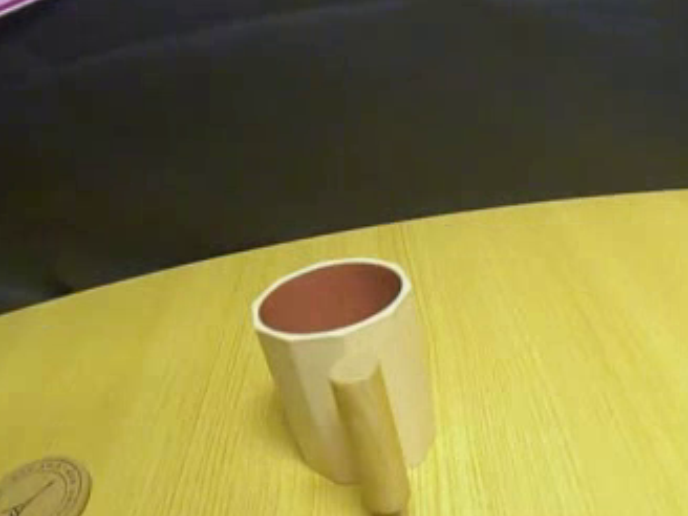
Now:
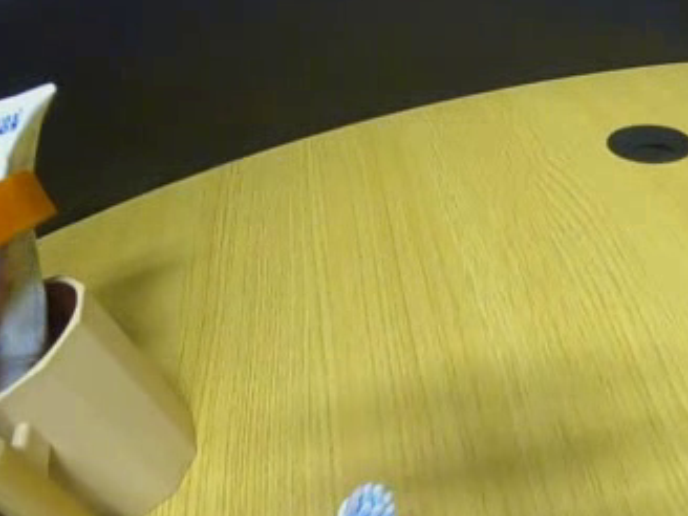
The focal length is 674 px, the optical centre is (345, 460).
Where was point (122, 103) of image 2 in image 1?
[340, 148]
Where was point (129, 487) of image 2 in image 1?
[409, 443]
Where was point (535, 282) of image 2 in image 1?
out of view
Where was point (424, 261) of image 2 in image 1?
[607, 314]
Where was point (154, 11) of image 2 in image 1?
[395, 73]
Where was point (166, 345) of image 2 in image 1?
hidden
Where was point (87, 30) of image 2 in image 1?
[335, 75]
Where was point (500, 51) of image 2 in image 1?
[645, 162]
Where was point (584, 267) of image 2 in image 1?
out of view
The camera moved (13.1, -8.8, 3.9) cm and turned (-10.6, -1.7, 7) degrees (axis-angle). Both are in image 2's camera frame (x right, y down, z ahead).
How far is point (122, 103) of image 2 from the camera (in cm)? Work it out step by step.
In image 1: (340, 148)
Lens distortion: too large to triangulate
Depth by eye ≈ 40.8 cm
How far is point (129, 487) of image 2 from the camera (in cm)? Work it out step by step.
In image 1: (409, 443)
Lens distortion: too large to triangulate
Depth by eye ≈ 30.0 cm
